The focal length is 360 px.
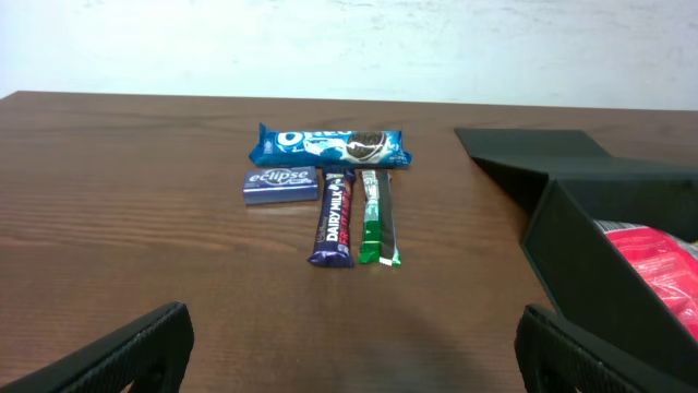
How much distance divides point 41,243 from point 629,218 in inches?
21.66

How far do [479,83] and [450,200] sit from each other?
0.318m

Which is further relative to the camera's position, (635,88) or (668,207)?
(635,88)

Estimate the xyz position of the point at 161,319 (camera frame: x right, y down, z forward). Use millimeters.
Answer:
(-45, 29, 82)

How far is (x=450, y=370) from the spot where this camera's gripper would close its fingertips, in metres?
0.188

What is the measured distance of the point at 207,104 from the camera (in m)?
0.584

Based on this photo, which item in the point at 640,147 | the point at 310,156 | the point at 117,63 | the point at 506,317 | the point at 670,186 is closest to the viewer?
the point at 506,317

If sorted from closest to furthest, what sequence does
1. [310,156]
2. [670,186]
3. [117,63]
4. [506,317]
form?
[506,317], [670,186], [310,156], [117,63]

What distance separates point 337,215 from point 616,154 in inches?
16.70

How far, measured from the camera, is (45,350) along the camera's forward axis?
250 millimetres

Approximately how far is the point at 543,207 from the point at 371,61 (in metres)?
0.402

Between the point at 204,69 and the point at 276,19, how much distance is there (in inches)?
6.11

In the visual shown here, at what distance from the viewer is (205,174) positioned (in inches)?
16.80

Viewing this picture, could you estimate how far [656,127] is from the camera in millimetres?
569

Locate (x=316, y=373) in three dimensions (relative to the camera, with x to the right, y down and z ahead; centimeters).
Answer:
(-2.4, 12.1, 24.2)

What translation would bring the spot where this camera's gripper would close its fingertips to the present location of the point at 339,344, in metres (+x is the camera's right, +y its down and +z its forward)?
(-0.008, 0.074, 0.165)

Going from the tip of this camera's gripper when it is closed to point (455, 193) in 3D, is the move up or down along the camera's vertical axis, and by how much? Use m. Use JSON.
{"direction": "up", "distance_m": 0.038}

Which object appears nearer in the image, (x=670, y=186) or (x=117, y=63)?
(x=670, y=186)

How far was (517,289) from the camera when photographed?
0.303 m

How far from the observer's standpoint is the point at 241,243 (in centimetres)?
33.8

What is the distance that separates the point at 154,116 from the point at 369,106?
0.340 meters

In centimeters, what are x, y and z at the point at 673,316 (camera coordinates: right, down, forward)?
(17.3, 6.4, 18.9)

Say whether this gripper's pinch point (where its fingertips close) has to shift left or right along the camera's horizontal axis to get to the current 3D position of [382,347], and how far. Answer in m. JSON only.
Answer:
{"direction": "right", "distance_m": 0.023}

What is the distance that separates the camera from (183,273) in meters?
0.307

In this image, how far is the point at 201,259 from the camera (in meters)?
0.320

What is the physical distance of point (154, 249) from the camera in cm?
32.8

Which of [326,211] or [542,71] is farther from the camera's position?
[542,71]
